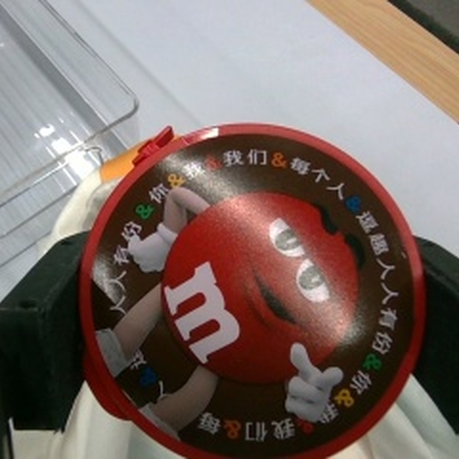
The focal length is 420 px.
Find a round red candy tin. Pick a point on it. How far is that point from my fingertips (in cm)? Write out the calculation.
Where the fingertips would meet: pixel (236, 253), depth ≈ 11.2 cm
Round red candy tin: pixel (253, 282), depth ≈ 7.2 cm
Forward = object depth - fingertip depth = 7.2 - 11.2 = -4.0 cm
Right of the fingertips ≈ 0.0 cm
Down from the fingertips ≈ 0.3 cm
Distance = √(forward² + right² + down²) = √((-4.0)² + 0.0² + 0.3²) = 4.0 cm
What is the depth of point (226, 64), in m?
0.370
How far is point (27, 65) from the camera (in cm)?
35.6
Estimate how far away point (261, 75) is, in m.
0.367
